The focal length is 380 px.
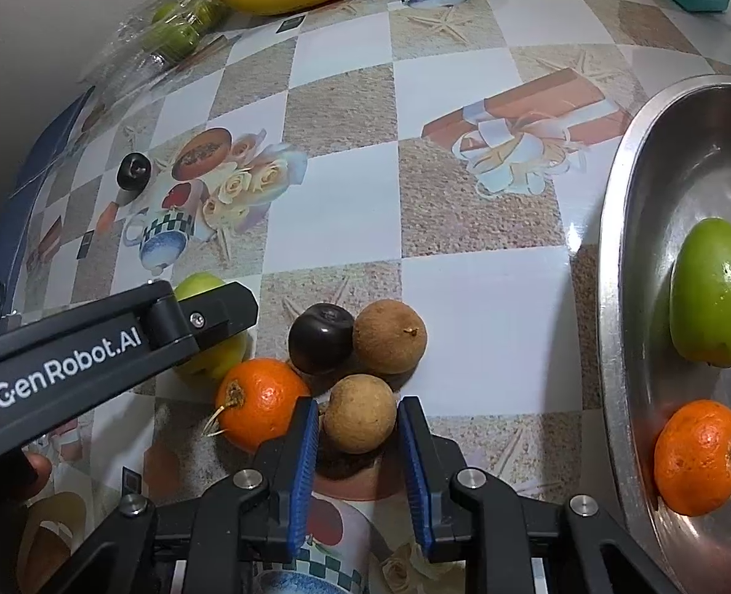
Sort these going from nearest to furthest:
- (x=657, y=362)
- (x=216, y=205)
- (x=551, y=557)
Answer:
(x=551, y=557)
(x=657, y=362)
(x=216, y=205)

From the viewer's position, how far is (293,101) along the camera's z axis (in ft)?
0.67

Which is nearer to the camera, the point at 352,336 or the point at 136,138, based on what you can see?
the point at 352,336

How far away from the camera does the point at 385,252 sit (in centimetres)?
15.6

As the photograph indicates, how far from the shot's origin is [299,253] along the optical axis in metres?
0.17

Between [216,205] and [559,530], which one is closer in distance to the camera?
[559,530]

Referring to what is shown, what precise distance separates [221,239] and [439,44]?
0.17 metres

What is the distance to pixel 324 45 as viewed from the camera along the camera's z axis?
0.696 feet

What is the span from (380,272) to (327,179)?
0.06m

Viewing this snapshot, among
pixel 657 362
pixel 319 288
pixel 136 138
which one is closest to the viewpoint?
pixel 657 362

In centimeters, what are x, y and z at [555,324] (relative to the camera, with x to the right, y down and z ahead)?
(6.9, 1.0, 12.5)

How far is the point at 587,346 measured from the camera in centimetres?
11.9

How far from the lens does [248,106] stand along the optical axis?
218 mm

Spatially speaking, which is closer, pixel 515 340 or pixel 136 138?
pixel 515 340

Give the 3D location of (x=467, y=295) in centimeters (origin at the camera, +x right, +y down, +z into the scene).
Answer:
(3.9, -0.1, 13.9)

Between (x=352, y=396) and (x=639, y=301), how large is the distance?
0.10 m

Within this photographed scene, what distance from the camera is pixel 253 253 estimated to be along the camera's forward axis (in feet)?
0.59

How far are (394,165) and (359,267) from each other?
0.05m

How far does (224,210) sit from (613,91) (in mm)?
218

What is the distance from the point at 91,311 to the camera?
0.06 meters

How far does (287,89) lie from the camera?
20.9 centimetres

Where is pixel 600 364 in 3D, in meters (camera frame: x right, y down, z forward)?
(0.064, 0.018, 0.088)

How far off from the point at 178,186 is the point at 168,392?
0.13 m
